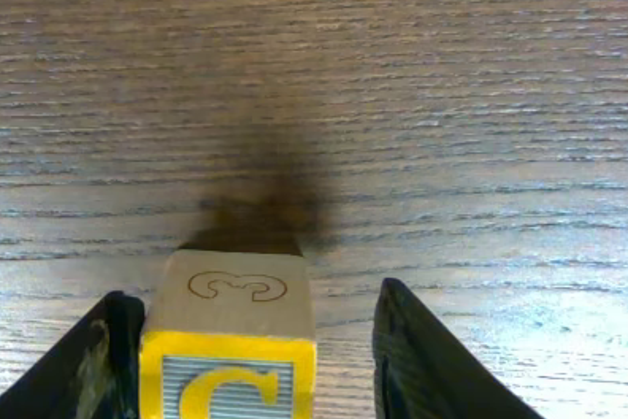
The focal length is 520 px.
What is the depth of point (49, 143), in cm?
11.0
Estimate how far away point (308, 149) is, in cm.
10.7
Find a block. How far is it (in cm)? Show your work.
Location: (227, 338)
Edge pixels: (141, 335), (313, 335)
Size in pixels = 313 - 141 = 172 px
Physical size ~ 2.7 cm
Distance from the camera = focal length * physical size / size in pixels = 520 * 2.7 / 172 = 8.2 cm
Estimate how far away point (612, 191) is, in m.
0.10
